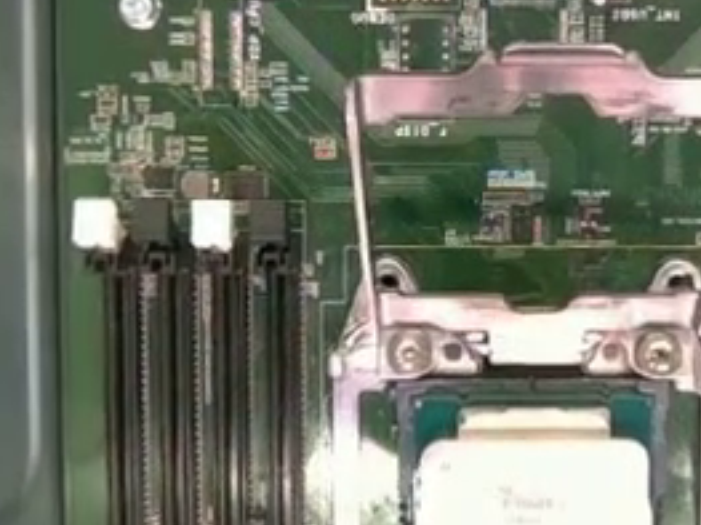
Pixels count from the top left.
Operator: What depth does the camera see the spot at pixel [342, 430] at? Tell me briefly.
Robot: Estimated at 8.1 inches.
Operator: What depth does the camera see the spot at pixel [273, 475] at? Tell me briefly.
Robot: Estimated at 8.1 inches.
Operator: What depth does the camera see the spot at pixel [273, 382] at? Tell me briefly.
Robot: Estimated at 8.0 inches.
